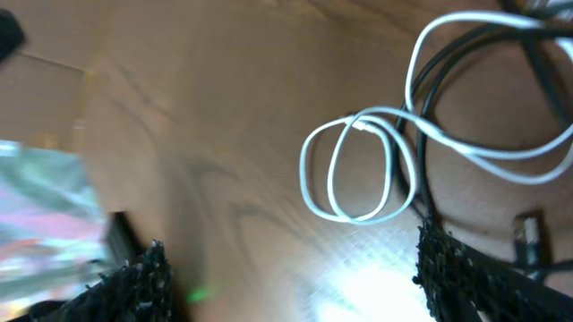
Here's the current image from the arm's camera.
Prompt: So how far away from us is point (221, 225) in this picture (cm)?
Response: 33.2 centimetres

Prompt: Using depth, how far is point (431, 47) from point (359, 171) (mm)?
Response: 103 millimetres

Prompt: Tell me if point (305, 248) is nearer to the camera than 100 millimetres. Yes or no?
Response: no

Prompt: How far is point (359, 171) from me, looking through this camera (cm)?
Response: 23.2 centimetres

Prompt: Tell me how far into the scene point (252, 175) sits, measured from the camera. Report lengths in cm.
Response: 30.7 centimetres

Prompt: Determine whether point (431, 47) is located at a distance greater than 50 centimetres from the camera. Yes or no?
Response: no

